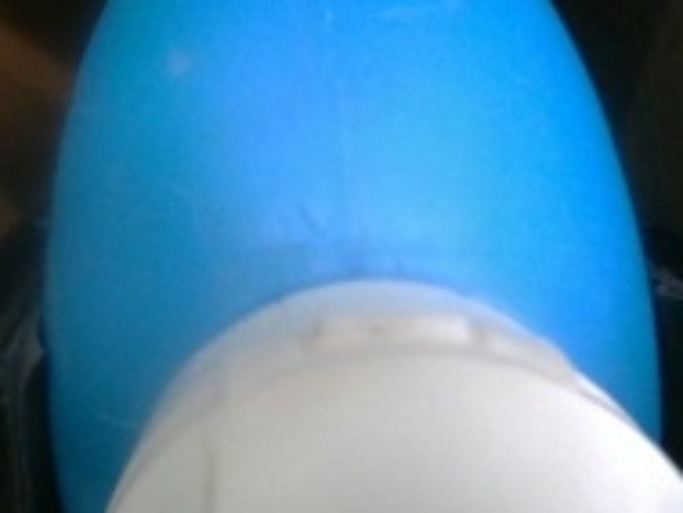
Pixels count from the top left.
> So how far away from us is the spot at (652, 12) in this picture? I need it in cm.
10.4 cm
> So how far away from us is the spot at (12, 88) in this picture? I need it in cm.
9.5 cm
> So how far away from us is the spot at (392, 243) in this picture? I need it in cm.
6.7 cm
> So how far away from us is the spot at (634, 128) in this picture? I need it in cm.
10.0 cm
> So how far away from us is the spot at (641, 5) in this picture? I need it in cm.
10.6 cm
> So how far away from us is the spot at (359, 204) in this picture? I need it in cm.
6.7 cm
